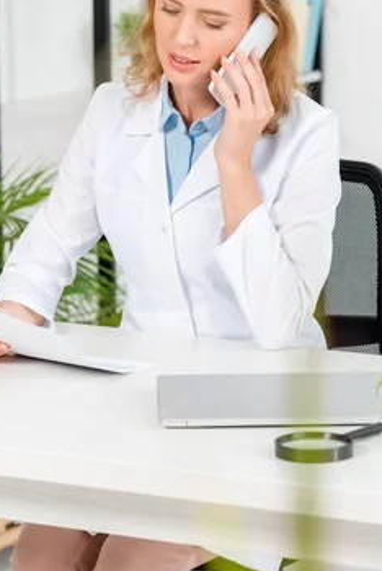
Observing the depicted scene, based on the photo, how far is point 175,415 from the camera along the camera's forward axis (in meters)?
2.38

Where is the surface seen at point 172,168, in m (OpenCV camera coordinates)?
(-0.02, -0.15, 3.20)

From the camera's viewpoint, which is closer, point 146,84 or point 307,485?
point 307,485

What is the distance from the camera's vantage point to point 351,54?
6.14 meters

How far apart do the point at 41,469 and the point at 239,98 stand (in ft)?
2.89

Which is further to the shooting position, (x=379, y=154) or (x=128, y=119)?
(x=379, y=154)

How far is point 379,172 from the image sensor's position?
3530 millimetres

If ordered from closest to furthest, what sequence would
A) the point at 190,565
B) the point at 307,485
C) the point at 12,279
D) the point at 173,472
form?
the point at 307,485 < the point at 173,472 < the point at 190,565 < the point at 12,279

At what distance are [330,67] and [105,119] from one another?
299 centimetres

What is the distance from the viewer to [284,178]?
3115 millimetres

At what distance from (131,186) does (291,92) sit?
249 millimetres

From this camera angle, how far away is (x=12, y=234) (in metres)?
4.77

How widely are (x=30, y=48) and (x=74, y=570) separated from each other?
2.74 m

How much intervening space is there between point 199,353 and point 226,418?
1.72 feet

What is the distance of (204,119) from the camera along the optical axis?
10.5ft

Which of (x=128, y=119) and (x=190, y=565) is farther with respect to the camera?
(x=128, y=119)

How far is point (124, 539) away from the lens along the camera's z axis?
266 cm

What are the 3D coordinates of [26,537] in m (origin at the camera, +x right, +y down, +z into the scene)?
(-0.18, 0.28, 2.78)

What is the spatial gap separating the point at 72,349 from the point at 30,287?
45cm

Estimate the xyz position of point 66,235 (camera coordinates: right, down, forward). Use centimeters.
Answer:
(-17, -7, 330)

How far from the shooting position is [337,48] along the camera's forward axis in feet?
20.3

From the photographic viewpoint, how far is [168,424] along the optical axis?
237 centimetres

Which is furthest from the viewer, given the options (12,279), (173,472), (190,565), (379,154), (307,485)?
(379,154)
